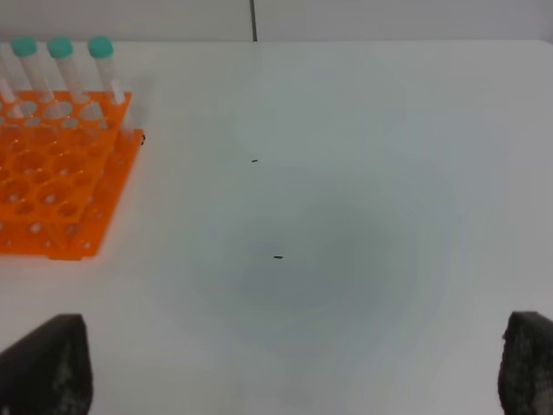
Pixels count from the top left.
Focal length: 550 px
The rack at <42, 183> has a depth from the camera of 47 cm.
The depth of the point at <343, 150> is 56 cm.
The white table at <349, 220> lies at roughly 50 cm from the camera.
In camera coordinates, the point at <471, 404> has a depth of 38 cm.
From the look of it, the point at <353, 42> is 69 cm from the camera.
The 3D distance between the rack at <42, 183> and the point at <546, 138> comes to 48 cm.
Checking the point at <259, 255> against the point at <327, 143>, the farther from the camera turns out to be the point at <327, 143>.
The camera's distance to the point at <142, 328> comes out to 43 cm.
